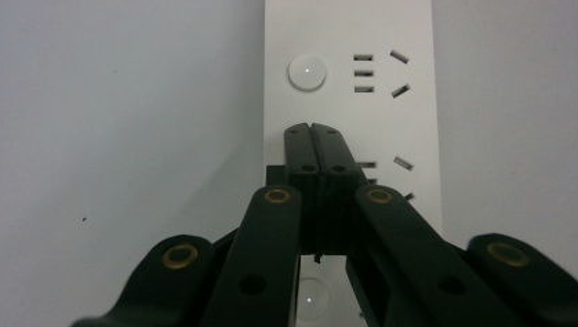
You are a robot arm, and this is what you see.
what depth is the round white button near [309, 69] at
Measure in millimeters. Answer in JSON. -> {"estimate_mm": 117}
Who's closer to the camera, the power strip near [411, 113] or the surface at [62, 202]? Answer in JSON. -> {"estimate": "power strip near [411, 113]"}
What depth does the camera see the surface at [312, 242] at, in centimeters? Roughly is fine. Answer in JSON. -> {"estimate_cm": 8}
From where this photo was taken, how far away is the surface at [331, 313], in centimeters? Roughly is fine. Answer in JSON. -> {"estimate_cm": 11}
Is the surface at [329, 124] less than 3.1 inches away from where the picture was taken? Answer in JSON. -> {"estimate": false}
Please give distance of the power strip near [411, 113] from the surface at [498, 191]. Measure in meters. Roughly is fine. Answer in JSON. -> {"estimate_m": 0.07}
